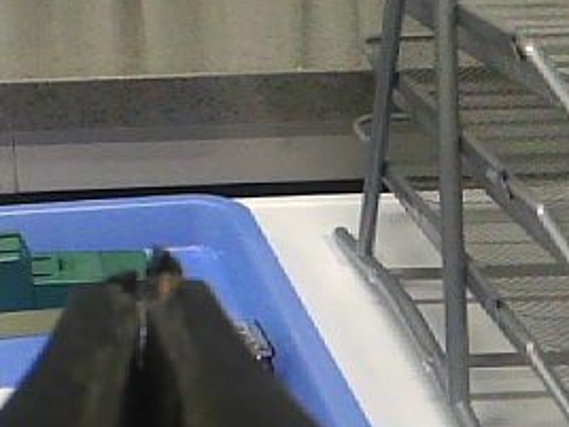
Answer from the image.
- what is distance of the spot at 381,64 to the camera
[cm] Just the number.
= 58.6
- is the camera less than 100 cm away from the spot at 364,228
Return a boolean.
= True
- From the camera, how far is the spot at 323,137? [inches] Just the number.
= 30.4
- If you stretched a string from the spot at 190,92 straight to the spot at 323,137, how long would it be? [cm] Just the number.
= 10.6
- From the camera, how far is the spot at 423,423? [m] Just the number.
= 0.516
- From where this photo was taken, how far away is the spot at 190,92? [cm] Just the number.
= 73.5
